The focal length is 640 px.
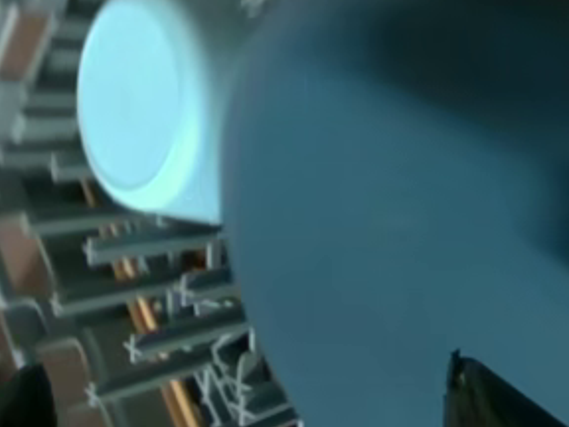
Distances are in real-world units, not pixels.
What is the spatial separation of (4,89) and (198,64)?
22.3 cm

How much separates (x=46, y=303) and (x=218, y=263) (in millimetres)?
118

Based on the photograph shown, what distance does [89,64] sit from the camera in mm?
283

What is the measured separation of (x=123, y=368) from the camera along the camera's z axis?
39.4cm

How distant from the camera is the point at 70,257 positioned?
0.423 m

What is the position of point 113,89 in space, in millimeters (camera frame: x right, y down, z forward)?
(-74, -53, 270)

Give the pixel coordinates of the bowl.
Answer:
(459, 204)

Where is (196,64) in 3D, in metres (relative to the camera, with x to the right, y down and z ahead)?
(-0.033, -0.056, 0.239)

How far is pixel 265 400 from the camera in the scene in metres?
0.340

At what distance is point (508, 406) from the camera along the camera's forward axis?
0.264 feet

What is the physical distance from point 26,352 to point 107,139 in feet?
0.542

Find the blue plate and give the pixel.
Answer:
[518,167]

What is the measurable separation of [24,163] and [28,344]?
0.452ft

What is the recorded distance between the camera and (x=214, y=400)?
1.234ft

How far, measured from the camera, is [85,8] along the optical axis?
37.6cm

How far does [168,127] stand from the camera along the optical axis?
0.805 ft
